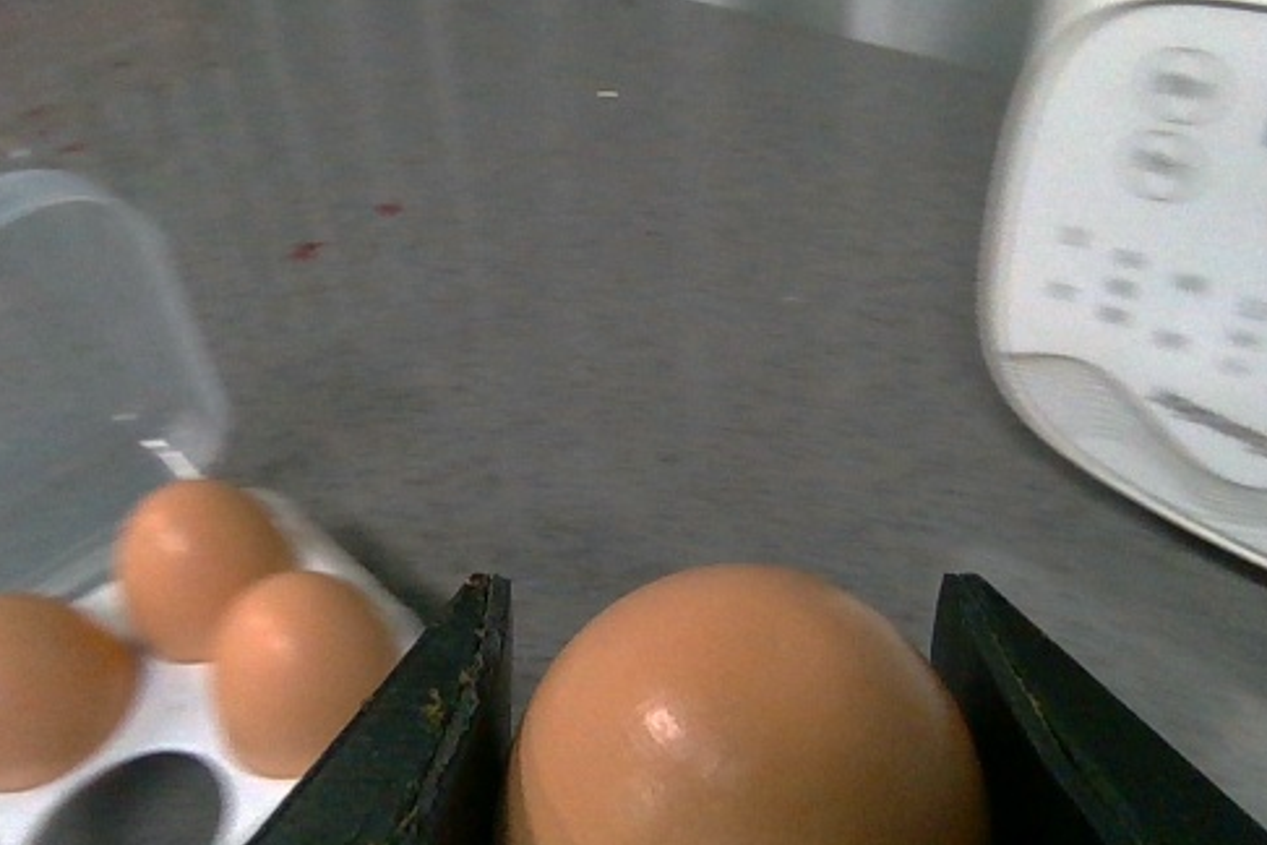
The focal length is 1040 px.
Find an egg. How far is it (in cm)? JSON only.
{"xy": [746, 807], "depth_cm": 7.3}
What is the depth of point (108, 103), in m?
0.643
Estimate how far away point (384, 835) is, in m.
0.066
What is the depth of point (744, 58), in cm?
60.8
